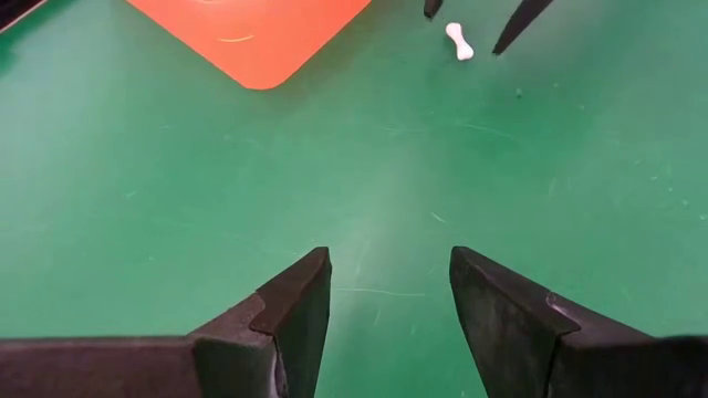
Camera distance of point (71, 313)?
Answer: Approximately 6.6 in.
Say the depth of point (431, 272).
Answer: Approximately 6.7 in.
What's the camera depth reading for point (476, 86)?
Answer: Approximately 8.2 in.
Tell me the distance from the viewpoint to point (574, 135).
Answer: Approximately 7.6 in.
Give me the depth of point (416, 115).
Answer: Approximately 7.9 in.
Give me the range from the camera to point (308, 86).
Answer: Approximately 8.3 in.
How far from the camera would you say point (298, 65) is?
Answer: Approximately 8.5 in.
